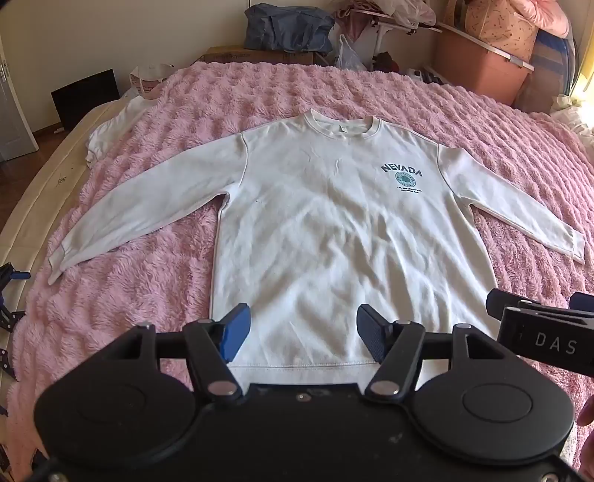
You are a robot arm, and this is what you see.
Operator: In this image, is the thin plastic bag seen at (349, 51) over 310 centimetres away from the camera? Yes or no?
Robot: no
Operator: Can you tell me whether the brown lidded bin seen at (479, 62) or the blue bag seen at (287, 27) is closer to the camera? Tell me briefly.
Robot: The brown lidded bin.
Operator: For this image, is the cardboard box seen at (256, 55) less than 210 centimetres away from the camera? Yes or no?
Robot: yes
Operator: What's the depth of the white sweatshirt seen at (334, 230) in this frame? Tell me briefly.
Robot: Around 45.6 centimetres.
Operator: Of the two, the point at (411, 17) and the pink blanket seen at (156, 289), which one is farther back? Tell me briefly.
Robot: The point at (411, 17).
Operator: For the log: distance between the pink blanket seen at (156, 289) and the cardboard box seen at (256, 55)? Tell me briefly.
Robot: Roughly 158.9 centimetres in a straight line.
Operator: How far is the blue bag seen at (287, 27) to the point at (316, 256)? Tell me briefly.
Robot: Somewhere around 155.7 centimetres.
